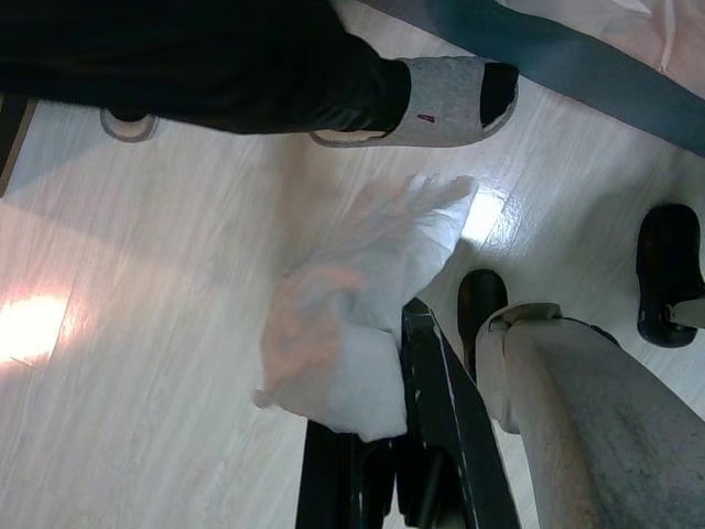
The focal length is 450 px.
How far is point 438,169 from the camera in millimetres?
617

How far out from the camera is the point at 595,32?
381mm

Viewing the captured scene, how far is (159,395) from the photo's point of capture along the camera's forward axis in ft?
2.38

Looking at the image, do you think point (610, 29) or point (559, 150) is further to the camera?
point (559, 150)

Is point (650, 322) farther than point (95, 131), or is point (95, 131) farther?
point (95, 131)

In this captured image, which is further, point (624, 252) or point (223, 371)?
point (223, 371)

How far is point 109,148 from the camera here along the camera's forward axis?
0.66 meters

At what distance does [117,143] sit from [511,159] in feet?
1.88

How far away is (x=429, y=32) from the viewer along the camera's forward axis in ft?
1.91

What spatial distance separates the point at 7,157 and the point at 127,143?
185mm

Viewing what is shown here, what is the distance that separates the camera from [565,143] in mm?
596

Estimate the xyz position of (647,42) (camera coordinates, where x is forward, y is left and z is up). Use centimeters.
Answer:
(36.3, -23.8, 18.0)

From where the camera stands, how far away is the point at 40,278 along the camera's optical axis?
710 mm

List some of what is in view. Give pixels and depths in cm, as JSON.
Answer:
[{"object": "white tissue", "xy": [359, 297], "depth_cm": 7.6}]

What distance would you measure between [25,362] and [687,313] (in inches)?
38.28

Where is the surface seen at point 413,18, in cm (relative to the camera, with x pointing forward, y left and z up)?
(55.9, -7.1, 30.8)

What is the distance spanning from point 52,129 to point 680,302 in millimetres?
897

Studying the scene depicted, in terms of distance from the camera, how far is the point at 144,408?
0.73 meters
